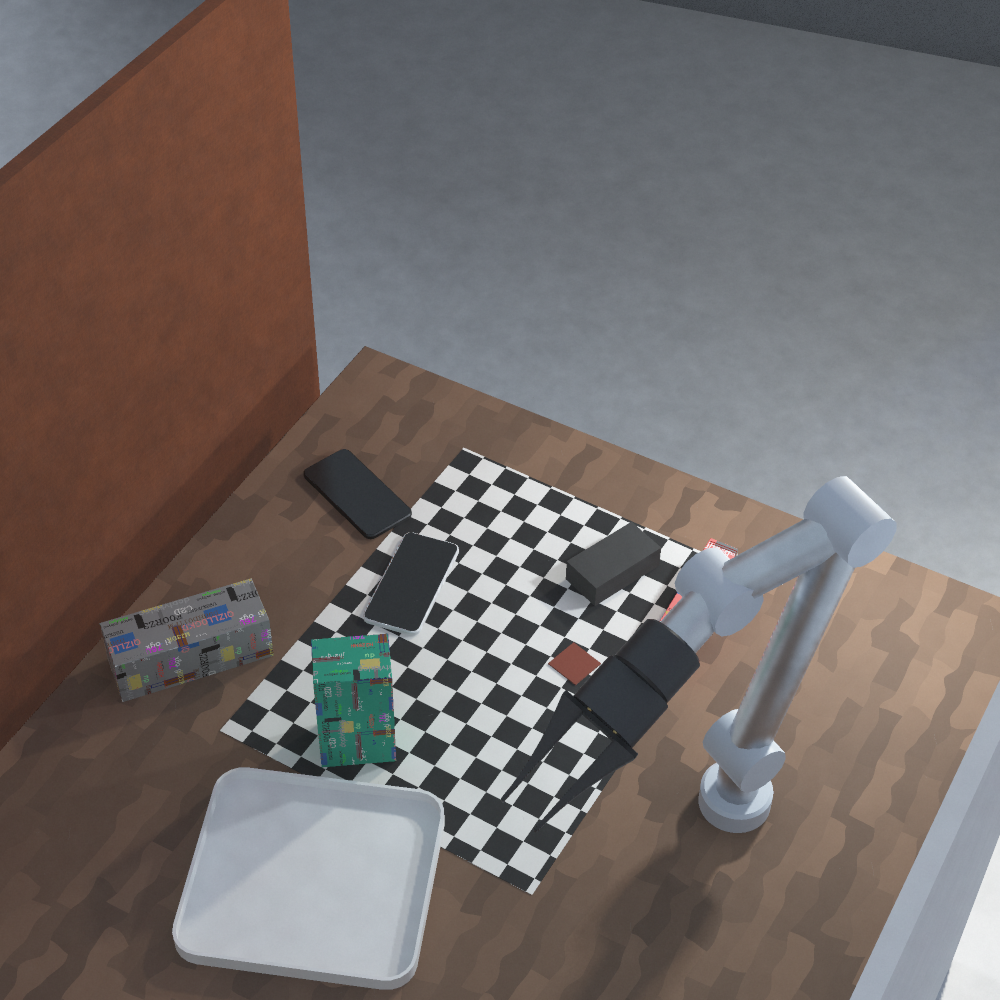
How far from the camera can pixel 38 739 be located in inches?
86.87

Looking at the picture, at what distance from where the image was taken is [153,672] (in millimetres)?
2228

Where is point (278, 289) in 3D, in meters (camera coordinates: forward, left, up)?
(2.587, 0.306, 0.291)

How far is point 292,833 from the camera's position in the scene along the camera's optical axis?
2.118 meters

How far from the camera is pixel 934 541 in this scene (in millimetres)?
3575

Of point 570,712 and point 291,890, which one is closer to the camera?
point 570,712

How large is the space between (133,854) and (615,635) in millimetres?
640

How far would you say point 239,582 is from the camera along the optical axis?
2283 mm

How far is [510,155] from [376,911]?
2.656 meters

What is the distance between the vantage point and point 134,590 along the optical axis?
8.330ft

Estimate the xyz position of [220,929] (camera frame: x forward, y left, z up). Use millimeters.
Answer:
(2034, 304, -467)

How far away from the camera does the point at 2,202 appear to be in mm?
1972

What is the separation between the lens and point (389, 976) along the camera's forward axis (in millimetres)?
1998

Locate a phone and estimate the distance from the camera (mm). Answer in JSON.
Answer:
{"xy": [411, 584], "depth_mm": 2364}

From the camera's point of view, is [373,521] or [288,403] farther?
[288,403]

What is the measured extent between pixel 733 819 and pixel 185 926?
0.618 m

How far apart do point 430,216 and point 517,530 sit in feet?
6.301

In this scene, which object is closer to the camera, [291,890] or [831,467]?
[291,890]
